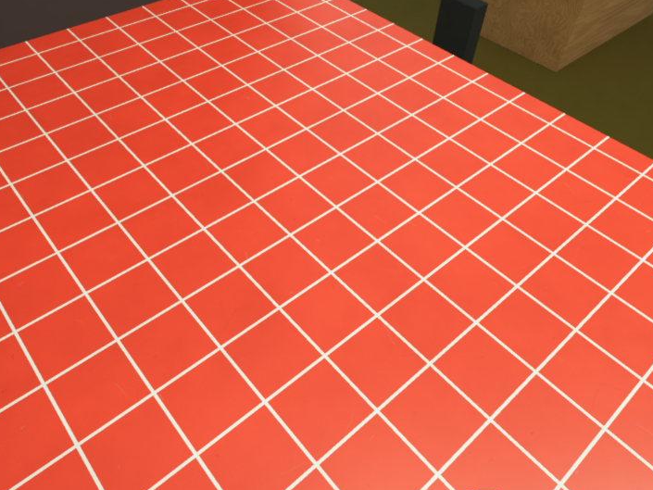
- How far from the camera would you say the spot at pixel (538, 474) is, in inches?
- Roughly 9.6in.
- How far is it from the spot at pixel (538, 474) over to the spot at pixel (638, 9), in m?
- Around 2.665m, point to point.
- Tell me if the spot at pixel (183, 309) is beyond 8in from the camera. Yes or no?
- Yes.
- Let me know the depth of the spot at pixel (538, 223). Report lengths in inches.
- I'd say 13.9in.
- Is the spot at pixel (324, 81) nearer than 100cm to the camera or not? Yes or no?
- Yes.
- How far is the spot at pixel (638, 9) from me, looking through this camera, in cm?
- The spot at pixel (638, 9) sits about 226.4cm away.
